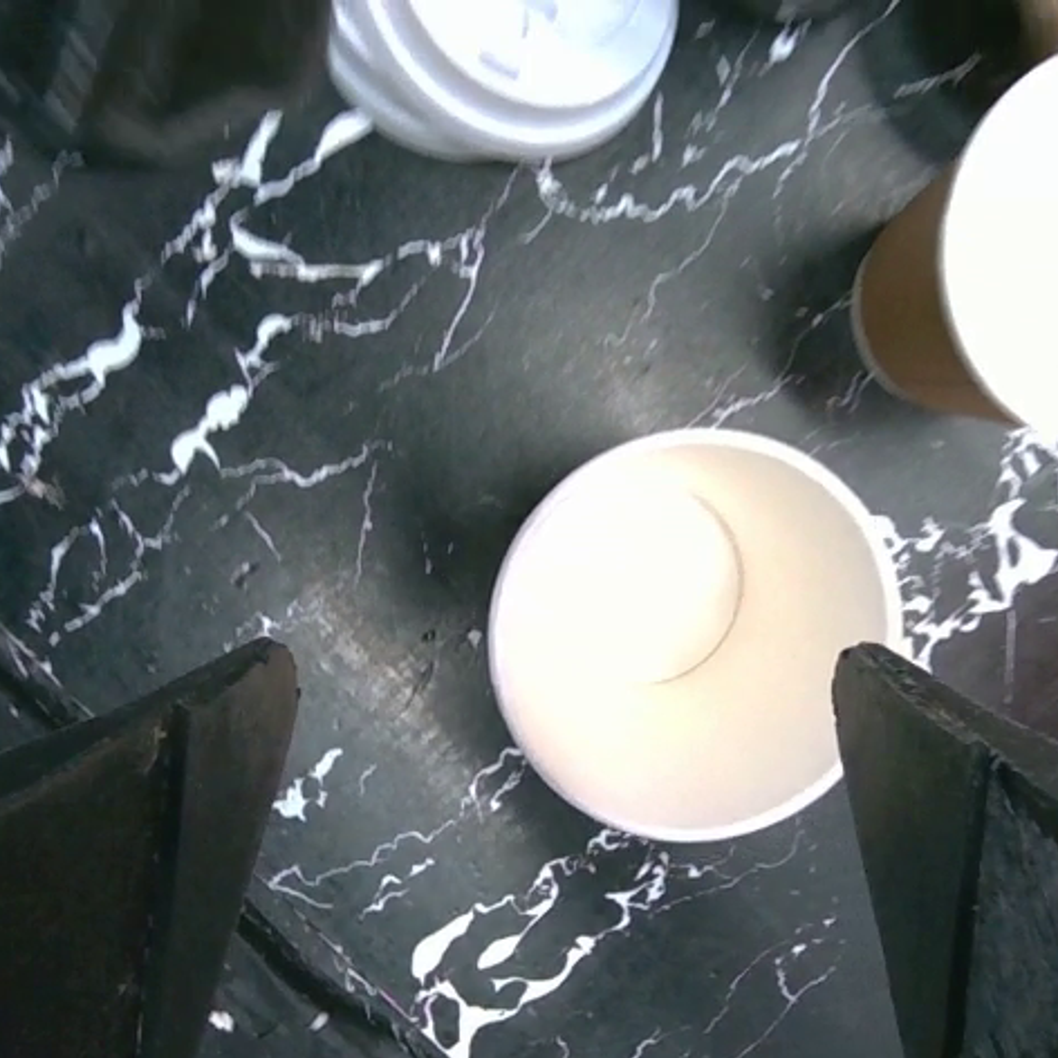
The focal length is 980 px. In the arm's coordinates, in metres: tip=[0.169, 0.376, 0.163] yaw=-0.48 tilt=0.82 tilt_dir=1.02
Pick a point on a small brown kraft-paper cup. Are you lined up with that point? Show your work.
Small brown kraft-paper cup: pixel (711, 651)
Going straight down, the gripper lands at: (537, 581)
Error right in the image ≈ 0.053 m
Error up in the image ≈ -0.021 m
Image right, in the arm's axes = (cos(yaw), sin(yaw)) = (cos(-0.48), sin(-0.48)) = (0.887, -0.462)
Image up, in the arm's axes = (-sin(yaw), cos(yaw)) = (0.462, 0.887)
Move = error right * image right + error up * image up = 0.053 * (0.887, -0.462) + (-0.021) * (0.462, 0.887) = (0.037, -0.043) m
New position = tip + move = (0.169, 0.376) + (0.037, -0.043) = (0.206, 0.333) m
Distance to move = sqrt(0.037^2 + (-0.043)^2) = 0.057 m
Lined up (within 0.02 m)? 0.057 >= 0.02, so no
